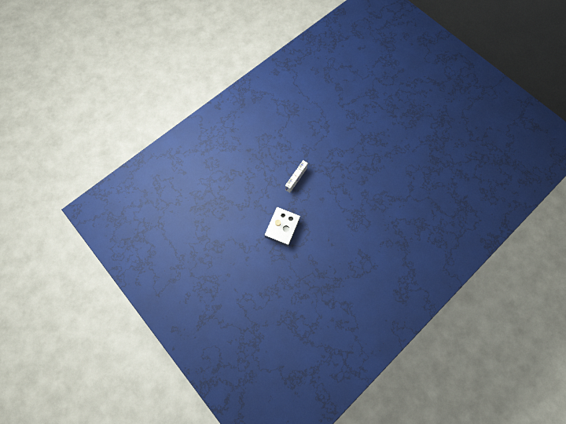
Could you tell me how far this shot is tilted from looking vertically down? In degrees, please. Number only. 17
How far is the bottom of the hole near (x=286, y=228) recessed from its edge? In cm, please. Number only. 1.2
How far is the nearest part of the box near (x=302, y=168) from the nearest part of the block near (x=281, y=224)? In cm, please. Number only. 5.5
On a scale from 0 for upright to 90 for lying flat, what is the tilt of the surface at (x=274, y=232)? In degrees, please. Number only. 90
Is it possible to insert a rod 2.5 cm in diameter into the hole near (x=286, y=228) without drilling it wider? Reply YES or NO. NO
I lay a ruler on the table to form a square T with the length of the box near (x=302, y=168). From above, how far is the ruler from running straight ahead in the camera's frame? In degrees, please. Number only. 56
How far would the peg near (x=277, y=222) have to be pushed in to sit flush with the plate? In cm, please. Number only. 1.1
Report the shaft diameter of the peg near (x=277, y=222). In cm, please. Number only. 1.4
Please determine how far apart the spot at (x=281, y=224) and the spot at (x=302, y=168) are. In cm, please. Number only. 15.3
